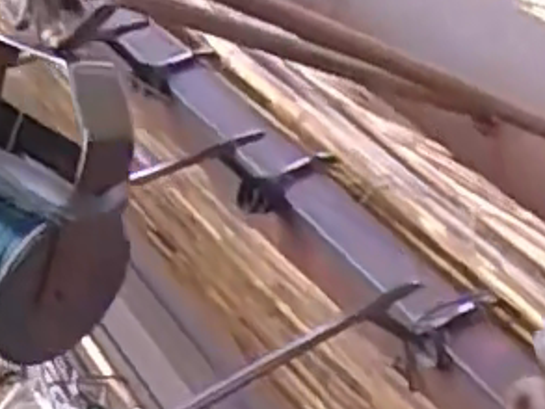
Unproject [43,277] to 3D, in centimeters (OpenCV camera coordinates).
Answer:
(-5.6, 1.8, 25.0)

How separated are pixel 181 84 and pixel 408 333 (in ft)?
1.12

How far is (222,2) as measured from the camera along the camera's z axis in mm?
614

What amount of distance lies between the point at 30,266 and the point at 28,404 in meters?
1.51

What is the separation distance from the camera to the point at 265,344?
1148mm

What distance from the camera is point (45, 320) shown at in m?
0.26

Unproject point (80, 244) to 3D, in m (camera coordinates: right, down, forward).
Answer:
(-0.046, 0.010, 0.244)

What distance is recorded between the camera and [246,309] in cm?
112.8

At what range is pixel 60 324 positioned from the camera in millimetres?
259

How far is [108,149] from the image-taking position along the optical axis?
0.24 metres

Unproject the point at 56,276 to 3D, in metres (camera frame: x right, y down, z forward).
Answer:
(-0.053, 0.017, 0.249)

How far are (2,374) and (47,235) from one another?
1641mm

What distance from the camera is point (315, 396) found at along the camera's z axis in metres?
1.13

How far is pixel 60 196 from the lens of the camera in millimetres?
237

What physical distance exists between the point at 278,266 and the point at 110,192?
0.77 meters

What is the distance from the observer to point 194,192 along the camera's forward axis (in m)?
1.13
